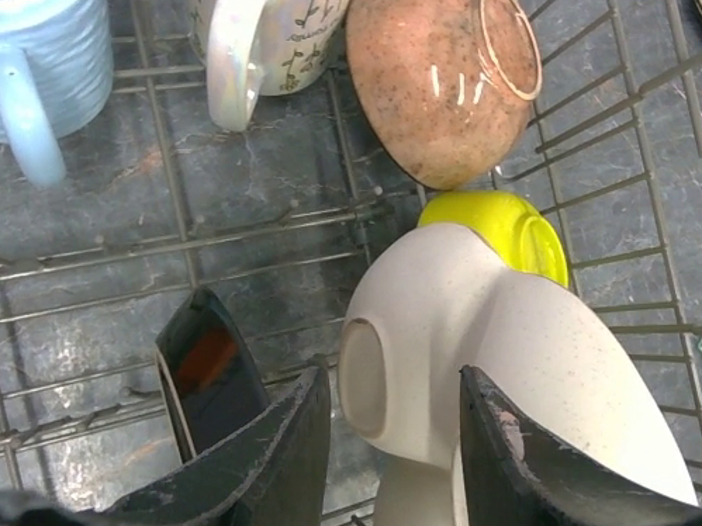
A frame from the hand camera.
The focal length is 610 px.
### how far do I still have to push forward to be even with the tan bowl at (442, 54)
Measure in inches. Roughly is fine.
8 in.

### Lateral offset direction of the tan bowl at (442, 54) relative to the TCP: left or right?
Right.

